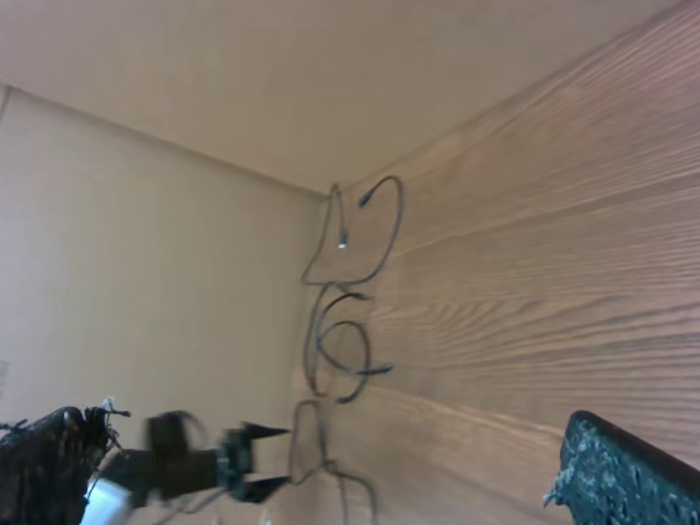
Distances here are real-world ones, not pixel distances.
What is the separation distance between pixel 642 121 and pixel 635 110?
17 millimetres

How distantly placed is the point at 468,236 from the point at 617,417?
27.5 centimetres

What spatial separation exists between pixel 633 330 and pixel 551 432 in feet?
0.39

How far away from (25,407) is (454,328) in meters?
0.75

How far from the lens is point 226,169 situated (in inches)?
40.37

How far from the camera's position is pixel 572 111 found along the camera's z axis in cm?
49.8

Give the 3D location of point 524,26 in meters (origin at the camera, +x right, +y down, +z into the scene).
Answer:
(0.174, -0.235, 0.474)

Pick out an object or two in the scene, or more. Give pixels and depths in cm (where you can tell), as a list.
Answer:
- beige cardboard wall (92, 219): 89.8 cm
- cables (366, 344)

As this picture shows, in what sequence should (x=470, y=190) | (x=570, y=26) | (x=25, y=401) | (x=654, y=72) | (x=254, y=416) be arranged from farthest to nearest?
(x=254, y=416)
(x=25, y=401)
(x=470, y=190)
(x=570, y=26)
(x=654, y=72)

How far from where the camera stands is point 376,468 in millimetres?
673

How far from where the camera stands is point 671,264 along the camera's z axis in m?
0.38

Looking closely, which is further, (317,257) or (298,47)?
(317,257)

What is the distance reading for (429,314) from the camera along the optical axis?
0.64m

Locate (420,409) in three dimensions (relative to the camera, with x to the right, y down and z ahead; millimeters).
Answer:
(91, 189, 614)

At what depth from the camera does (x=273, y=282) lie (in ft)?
3.42

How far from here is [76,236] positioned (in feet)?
2.89

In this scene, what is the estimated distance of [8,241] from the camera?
0.83 meters

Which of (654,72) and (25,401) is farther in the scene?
(25,401)
